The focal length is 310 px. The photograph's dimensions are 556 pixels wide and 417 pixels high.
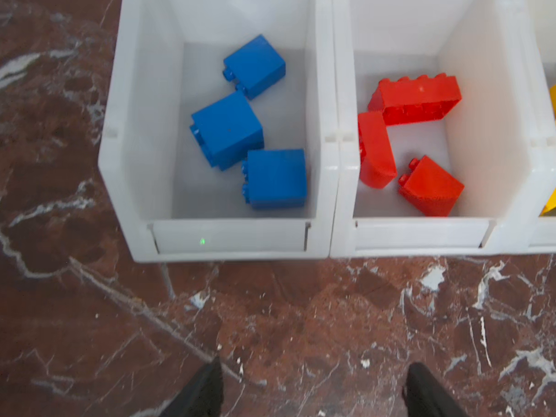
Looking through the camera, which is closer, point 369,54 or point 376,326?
point 376,326

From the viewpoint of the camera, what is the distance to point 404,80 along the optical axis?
226 mm

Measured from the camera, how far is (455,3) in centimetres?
21.3

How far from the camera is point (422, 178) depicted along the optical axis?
0.223m

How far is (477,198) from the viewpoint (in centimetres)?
20.8

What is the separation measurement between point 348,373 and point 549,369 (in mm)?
153

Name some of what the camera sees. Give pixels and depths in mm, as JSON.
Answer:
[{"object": "containers", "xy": [227, 236], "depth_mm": 193}]

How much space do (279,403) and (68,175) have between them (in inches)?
8.38

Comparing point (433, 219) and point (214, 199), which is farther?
point (214, 199)

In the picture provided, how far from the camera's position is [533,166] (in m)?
0.162

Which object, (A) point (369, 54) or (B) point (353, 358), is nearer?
(B) point (353, 358)

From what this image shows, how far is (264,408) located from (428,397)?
6.40 inches

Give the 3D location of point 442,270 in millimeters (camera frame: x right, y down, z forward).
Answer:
(127, 45, 226)

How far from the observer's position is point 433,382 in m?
0.078

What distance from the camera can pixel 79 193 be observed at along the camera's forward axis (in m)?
0.242

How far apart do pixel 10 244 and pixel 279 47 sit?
0.239m

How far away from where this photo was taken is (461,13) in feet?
0.723

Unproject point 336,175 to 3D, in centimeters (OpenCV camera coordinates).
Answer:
(3.2, -1.7, 16.3)
